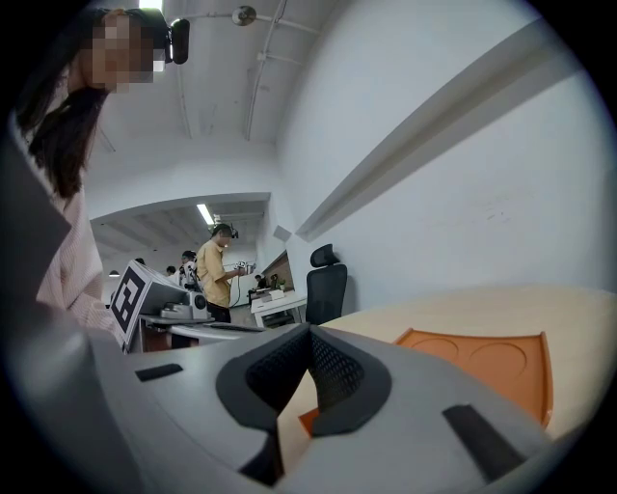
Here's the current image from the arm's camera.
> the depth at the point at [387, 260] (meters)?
0.812 m
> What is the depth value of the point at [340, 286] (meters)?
1.051 m
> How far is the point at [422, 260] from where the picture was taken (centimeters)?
61.3 cm
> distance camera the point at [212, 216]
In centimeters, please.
321.0 cm
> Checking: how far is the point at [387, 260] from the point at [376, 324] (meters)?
0.455 m
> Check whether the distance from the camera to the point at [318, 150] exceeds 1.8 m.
Nope
